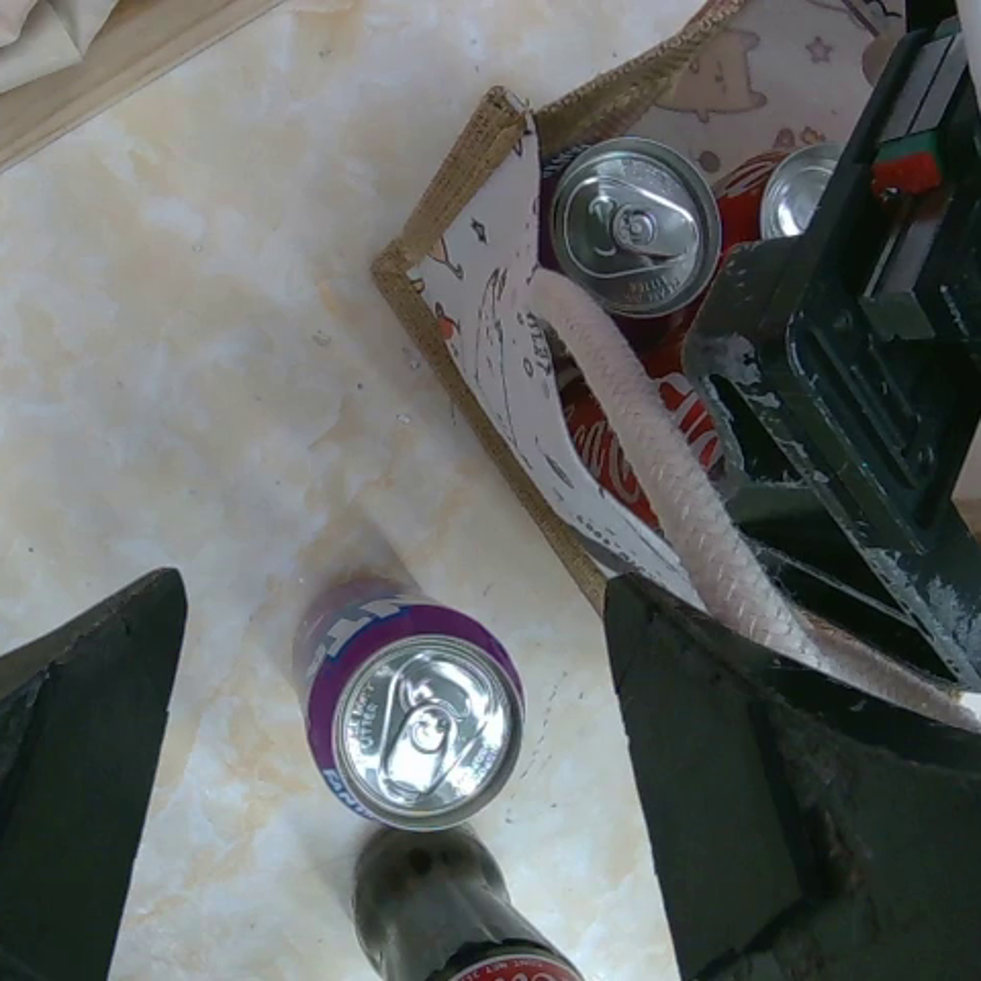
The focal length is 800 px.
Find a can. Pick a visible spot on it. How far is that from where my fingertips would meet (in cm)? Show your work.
Where the fingertips would meet: at (395, 594), depth ≈ 14.9 cm
Can: at (409, 689), depth ≈ 21.8 cm
Ahead = object depth − fingertip depth = 21.8 − 14.9 = 6.9 cm
Right of the fingertips ≈ 0.4 cm
Down from the fingertips ≈ 3.5 cm
Straight-line distance = √(ahead² + right² + down²) = √(6.9² + 0.4² + 3.5²) = 7.7 cm
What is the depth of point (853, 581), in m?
0.159
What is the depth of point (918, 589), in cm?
12.8
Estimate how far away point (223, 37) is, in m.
0.327
